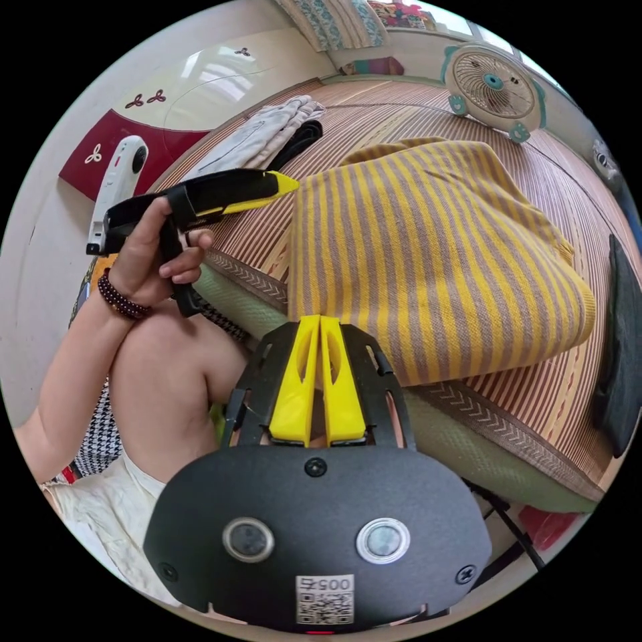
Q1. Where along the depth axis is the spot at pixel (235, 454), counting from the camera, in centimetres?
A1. About 4.7cm.

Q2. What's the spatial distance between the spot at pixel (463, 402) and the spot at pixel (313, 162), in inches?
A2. About 22.0in.

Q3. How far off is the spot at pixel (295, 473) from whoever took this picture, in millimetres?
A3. About 44mm.

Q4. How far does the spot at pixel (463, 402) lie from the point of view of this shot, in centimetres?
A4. About 17.8cm.

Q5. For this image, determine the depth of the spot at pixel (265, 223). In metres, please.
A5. About 0.346m.

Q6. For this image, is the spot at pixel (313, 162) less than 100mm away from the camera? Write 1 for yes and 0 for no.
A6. 0

